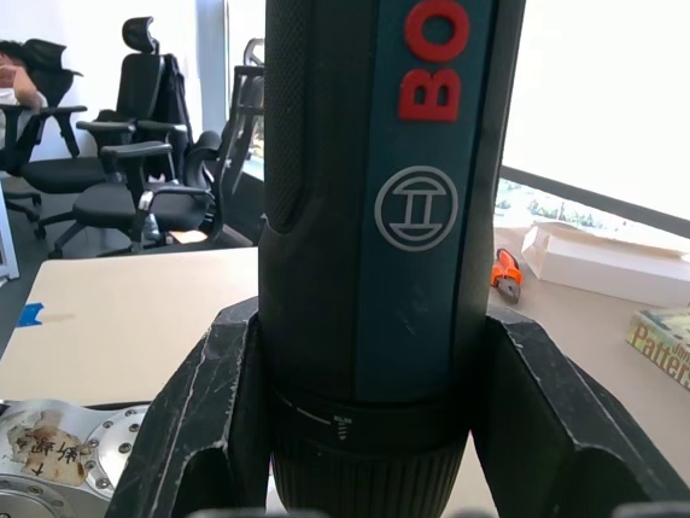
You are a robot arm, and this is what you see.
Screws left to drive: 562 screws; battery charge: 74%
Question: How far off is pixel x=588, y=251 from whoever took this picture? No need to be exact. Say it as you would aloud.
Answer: sixty-one centimetres

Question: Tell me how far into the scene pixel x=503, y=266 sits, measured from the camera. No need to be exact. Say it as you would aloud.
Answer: sixty-two centimetres

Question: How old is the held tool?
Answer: Can't tell from the photo

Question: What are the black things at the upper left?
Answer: Office chairs

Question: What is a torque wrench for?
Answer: It tightens a bolt or nut to a set torque.

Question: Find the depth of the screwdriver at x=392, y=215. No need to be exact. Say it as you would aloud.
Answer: six centimetres

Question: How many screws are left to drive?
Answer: 562 screws

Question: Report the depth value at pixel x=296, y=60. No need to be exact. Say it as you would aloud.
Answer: six centimetres

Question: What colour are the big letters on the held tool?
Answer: The big letters are red.

